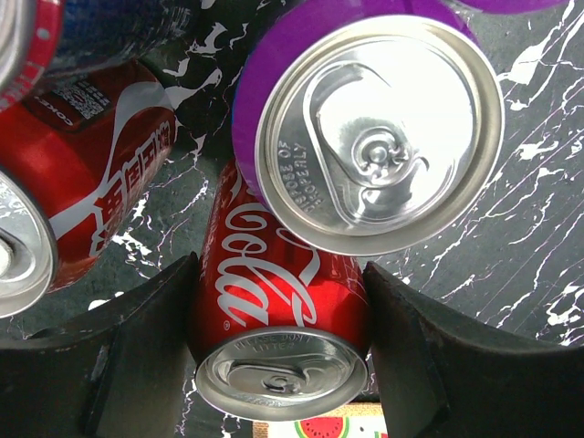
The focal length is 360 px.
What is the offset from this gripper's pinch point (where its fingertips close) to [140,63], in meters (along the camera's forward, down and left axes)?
(0.007, -0.088, 0.062)

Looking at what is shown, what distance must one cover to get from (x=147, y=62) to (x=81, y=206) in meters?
0.107

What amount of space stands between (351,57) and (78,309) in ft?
0.840

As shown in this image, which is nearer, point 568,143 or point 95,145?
point 95,145

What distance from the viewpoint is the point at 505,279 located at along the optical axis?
0.248 metres

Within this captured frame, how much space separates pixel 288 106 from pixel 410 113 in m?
0.024

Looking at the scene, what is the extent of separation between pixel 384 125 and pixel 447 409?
0.188 feet

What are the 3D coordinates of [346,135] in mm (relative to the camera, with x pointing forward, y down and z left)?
(72, -17, -12)

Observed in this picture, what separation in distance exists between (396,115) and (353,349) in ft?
0.216

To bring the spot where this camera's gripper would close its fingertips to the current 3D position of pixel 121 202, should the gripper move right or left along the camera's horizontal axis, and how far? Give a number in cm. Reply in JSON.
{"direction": "left", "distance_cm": 4.9}

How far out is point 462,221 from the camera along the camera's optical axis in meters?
0.222

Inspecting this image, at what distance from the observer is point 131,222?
0.213 meters

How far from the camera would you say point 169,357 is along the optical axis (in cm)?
10.7

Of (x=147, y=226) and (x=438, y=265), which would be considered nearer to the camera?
(x=147, y=226)

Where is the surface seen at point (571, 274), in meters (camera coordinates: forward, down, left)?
(0.248, 0.037, -0.201)

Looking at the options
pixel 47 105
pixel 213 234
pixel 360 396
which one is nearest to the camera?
pixel 47 105

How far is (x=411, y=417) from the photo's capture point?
0.288 ft

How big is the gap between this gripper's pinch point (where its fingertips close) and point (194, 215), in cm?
8.5

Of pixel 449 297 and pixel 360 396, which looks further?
pixel 360 396

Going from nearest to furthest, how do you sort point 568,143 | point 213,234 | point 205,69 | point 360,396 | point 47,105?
1. point 47,105
2. point 213,234
3. point 205,69
4. point 568,143
5. point 360,396

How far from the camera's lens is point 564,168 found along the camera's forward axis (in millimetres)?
207

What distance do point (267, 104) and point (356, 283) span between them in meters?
0.067

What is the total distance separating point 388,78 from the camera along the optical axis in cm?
6.8

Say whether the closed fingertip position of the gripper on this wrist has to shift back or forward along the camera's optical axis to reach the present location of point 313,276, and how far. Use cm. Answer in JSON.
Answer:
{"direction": "back", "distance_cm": 4.6}

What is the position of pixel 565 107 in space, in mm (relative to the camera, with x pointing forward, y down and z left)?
(189, -61, -149)

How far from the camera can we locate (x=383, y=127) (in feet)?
0.235

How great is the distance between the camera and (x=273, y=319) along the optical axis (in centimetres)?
9.6
